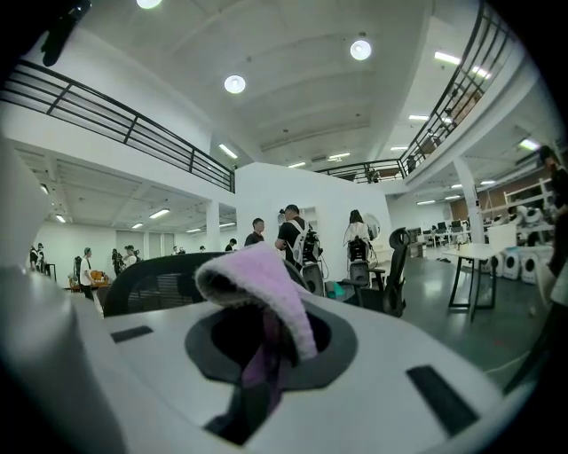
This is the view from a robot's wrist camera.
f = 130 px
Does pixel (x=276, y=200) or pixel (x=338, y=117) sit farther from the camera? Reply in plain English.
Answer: When pixel (x=276, y=200) and pixel (x=338, y=117) are compared by camera distance, the farther is pixel (x=338, y=117).
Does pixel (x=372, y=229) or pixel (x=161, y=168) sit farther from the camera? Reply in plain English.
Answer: When pixel (x=372, y=229) and pixel (x=161, y=168) are compared by camera distance, the farther is pixel (x=372, y=229).
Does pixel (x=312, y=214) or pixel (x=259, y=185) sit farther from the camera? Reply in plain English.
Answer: When pixel (x=312, y=214) and pixel (x=259, y=185) are compared by camera distance, the farther is pixel (x=259, y=185).
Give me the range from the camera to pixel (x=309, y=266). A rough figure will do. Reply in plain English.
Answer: Pixel (x=309, y=266) sits 1.6 m from the camera.
